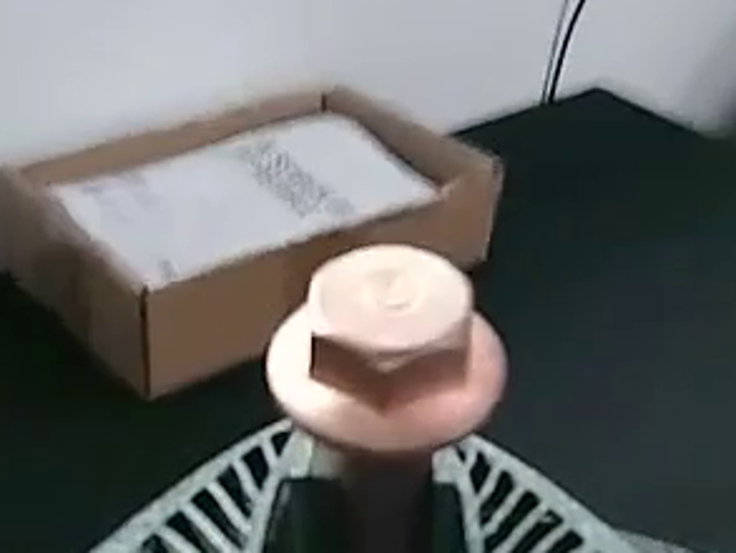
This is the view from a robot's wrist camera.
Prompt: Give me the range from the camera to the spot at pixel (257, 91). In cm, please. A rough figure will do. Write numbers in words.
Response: Sixty centimetres.

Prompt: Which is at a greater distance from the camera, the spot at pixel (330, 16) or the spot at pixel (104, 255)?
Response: The spot at pixel (330, 16).

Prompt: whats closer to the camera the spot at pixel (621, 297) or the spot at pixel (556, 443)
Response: The spot at pixel (556, 443).

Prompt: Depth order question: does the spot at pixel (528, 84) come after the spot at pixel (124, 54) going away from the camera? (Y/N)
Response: Y.

